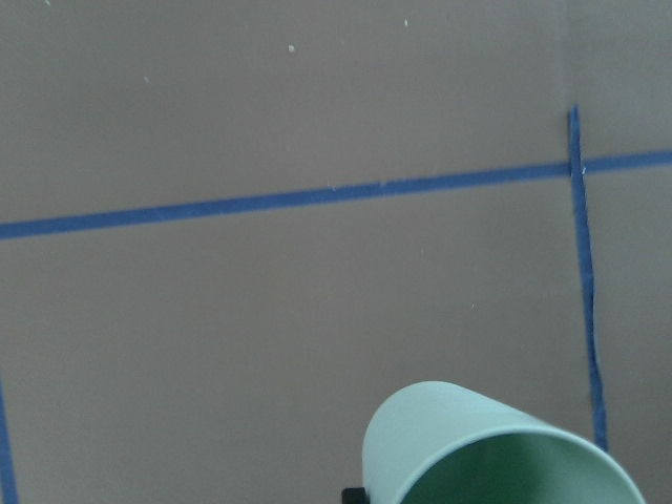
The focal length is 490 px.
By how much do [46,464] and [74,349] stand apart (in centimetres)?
7.2

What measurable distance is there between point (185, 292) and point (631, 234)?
286mm

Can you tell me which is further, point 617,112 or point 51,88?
point 617,112

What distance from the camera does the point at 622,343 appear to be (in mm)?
317

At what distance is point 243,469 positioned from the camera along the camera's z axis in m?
0.30

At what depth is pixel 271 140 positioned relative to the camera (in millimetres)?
299

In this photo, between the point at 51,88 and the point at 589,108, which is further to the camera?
the point at 589,108

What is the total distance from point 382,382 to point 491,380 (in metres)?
0.07

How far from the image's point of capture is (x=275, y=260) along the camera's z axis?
29.9cm

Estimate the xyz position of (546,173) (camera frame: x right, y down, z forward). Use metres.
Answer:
(0.135, -0.051, 0.312)

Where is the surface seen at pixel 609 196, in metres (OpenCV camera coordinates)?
(0.177, -0.037, 0.315)

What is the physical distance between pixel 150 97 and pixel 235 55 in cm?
5.7

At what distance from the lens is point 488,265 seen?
1.014 feet

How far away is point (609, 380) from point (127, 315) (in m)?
0.31

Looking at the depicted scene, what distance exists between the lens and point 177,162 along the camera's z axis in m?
0.29

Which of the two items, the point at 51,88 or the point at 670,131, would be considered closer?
the point at 51,88

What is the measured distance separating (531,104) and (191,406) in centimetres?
28.4

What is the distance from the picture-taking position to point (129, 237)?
293mm

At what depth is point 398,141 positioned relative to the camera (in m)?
0.30

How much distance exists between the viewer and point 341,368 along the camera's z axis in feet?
0.99

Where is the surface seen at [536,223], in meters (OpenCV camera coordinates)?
(0.128, -0.020, 0.311)
